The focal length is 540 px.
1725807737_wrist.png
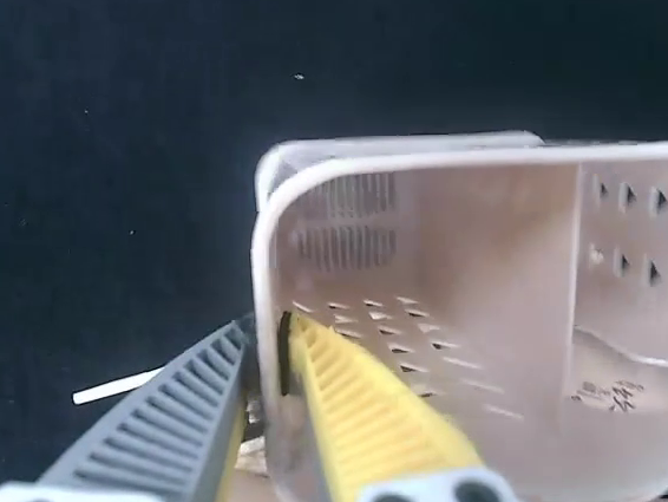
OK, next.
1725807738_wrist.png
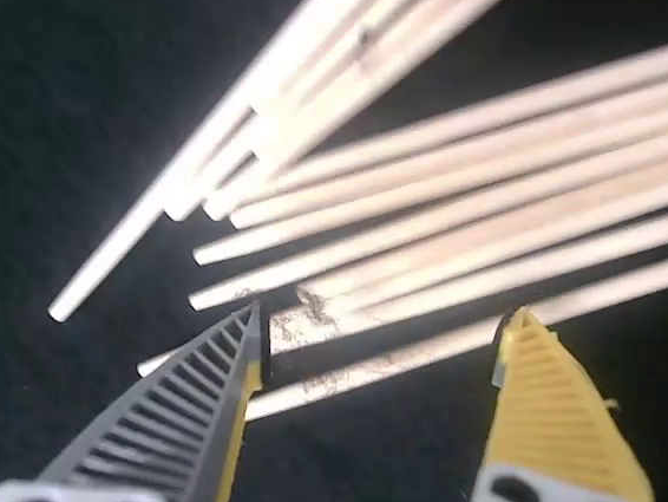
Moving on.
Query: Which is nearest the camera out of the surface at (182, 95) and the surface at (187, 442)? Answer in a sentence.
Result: The nearer one is the surface at (187, 442).
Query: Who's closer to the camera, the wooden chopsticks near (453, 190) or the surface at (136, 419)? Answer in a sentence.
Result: It looks like the surface at (136, 419) is nearer.
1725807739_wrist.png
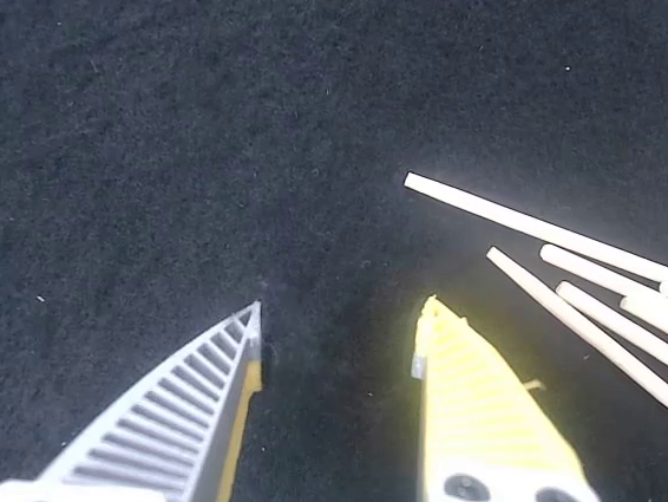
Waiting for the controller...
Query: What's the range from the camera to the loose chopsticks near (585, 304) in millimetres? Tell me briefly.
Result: 171 mm or so.
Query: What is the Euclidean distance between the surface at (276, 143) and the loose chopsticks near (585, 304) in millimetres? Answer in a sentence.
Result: I get 110 mm.
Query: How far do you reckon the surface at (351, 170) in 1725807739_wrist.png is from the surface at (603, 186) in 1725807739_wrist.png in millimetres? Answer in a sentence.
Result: I'd say 84 mm.
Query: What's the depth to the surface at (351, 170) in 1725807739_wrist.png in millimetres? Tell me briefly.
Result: Roughly 173 mm from the viewpoint.
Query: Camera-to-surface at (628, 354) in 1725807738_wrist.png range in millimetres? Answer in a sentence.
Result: I'd say 146 mm.
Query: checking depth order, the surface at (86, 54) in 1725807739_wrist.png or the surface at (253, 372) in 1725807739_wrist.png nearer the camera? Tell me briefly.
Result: The surface at (253, 372) in 1725807739_wrist.png, by the look of it.
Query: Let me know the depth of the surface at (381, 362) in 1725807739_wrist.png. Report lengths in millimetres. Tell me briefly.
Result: Maybe 164 mm.
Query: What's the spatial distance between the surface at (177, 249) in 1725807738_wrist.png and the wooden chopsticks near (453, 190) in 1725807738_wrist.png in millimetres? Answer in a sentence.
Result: It comes to 82 mm.
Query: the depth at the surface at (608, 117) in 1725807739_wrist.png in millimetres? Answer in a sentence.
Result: Its depth is about 184 mm.
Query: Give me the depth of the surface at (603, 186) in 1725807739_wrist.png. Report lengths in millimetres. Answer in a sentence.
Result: It's about 180 mm away.
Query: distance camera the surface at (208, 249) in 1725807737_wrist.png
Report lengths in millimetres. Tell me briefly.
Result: Approximately 254 mm.
